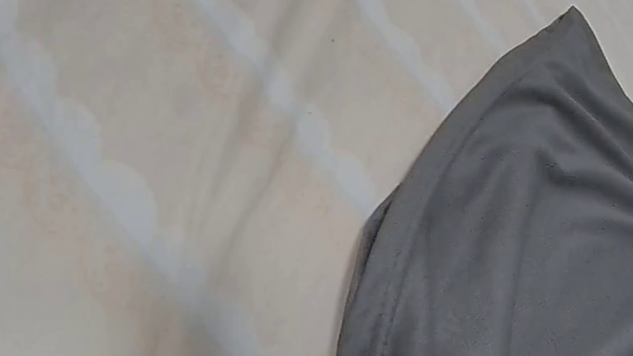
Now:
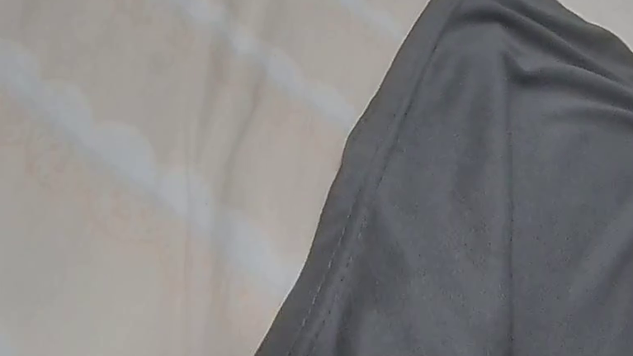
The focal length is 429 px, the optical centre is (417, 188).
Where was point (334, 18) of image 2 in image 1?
[384, 76]
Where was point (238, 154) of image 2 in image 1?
[243, 227]
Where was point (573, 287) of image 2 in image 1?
out of view
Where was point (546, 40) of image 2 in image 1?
[594, 133]
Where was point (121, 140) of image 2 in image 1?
[126, 189]
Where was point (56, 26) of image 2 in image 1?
[84, 29]
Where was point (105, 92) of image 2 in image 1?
[119, 126]
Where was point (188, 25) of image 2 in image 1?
[226, 58]
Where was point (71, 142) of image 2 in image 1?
[74, 180]
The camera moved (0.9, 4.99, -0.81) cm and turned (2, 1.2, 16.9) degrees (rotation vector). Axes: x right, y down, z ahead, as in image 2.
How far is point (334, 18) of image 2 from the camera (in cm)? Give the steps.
Same point in image 1: (384, 76)
Lens distortion: too large to triangulate
Estimated depth ≈ 21.8 cm
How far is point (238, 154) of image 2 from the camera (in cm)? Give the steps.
Same point in image 1: (243, 227)
Lens distortion: too large to triangulate
Estimated depth ≈ 15.4 cm
